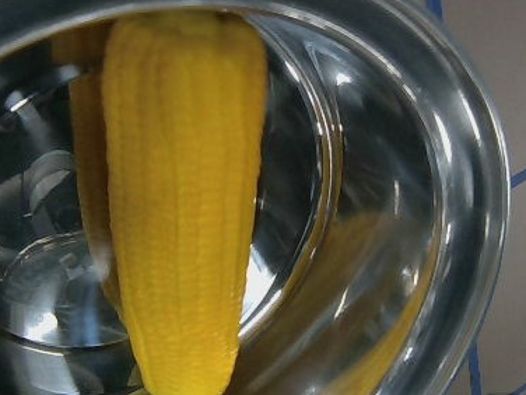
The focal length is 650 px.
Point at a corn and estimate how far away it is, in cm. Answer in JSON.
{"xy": [183, 73], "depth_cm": 19.6}
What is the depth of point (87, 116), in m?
0.233
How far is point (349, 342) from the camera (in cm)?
27.8
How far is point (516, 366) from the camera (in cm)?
54.8
